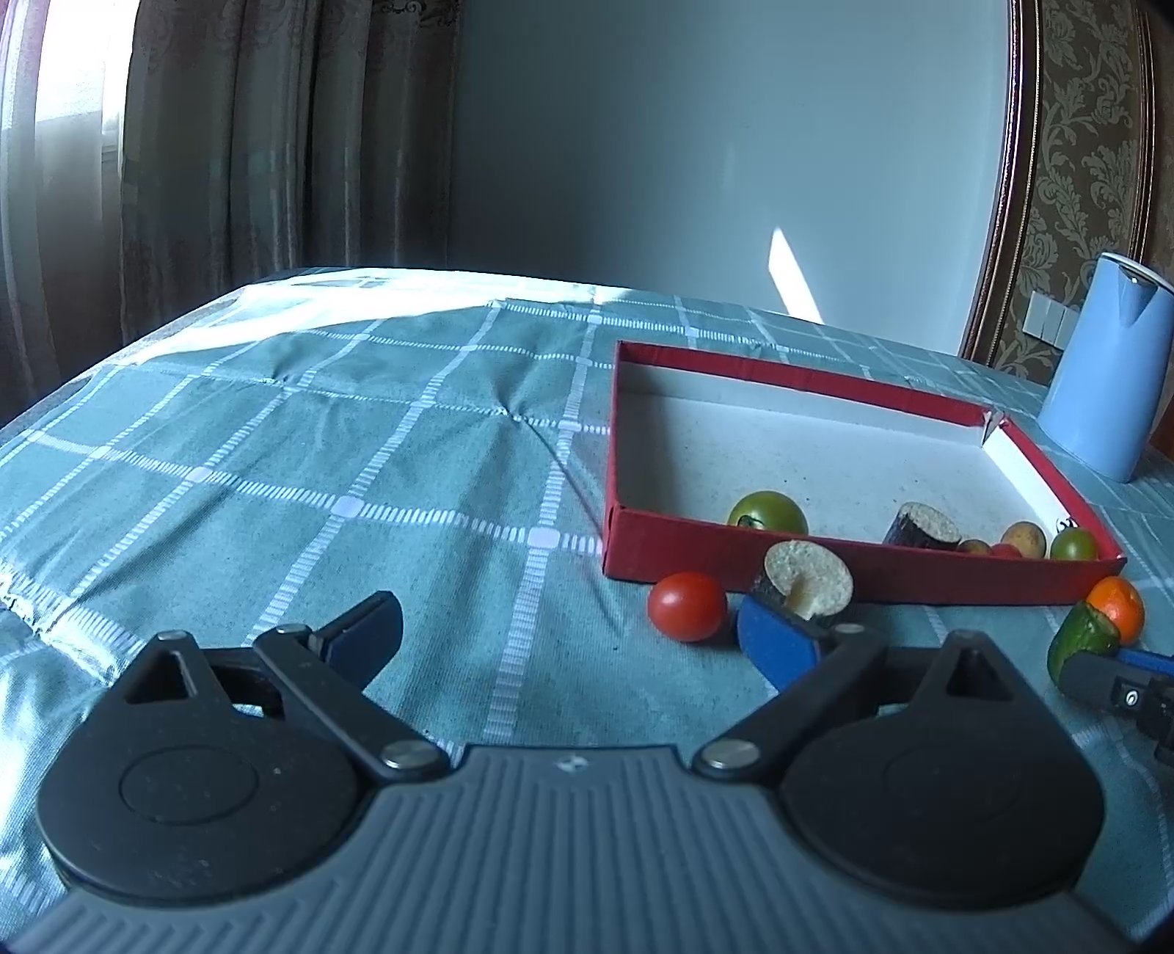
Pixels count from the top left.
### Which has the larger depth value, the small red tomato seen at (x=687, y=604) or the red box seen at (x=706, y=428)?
The red box.

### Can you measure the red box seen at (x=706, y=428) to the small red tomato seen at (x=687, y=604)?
16.6 cm.

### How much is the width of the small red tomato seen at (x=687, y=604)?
2.7 cm.

